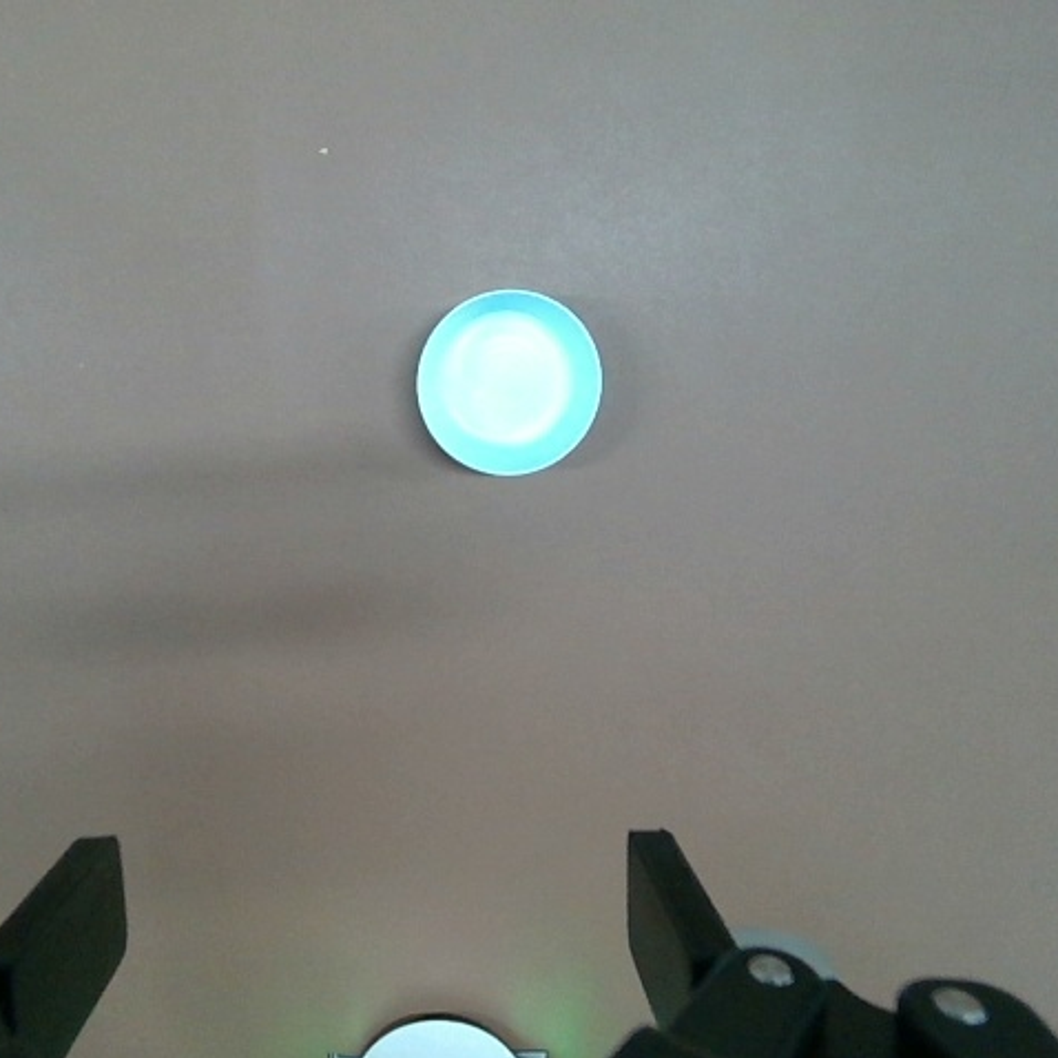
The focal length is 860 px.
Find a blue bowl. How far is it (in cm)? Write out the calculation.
Location: (507, 370)
Edges: (417, 382), (600, 382)
Size in the image = 600 - 417 = 183 px
Physical size ≈ 12.3 cm
Distance = focal length × physical size / size in the image = 860 × 12.3 / 183 = 57.8 cm
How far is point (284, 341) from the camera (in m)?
0.594
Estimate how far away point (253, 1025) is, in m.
0.723
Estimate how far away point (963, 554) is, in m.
0.614
